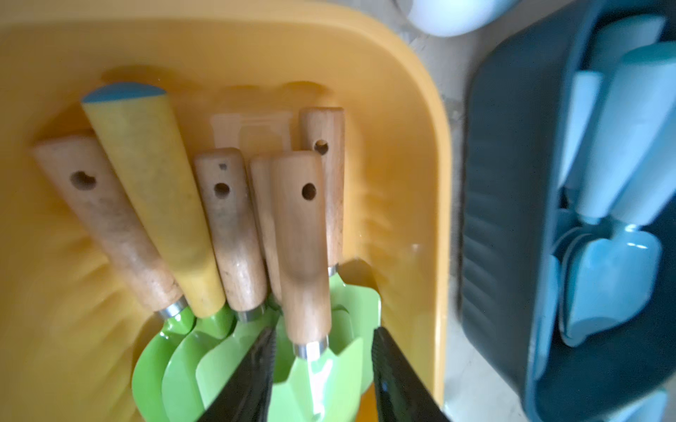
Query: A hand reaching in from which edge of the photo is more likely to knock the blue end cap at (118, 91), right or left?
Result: left
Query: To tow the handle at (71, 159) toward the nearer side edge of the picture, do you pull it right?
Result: no
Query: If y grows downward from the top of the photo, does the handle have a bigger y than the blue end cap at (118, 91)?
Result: yes
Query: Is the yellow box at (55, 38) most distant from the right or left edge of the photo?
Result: right
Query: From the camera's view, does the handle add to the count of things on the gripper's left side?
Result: yes
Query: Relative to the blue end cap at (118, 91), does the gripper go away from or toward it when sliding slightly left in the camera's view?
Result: toward
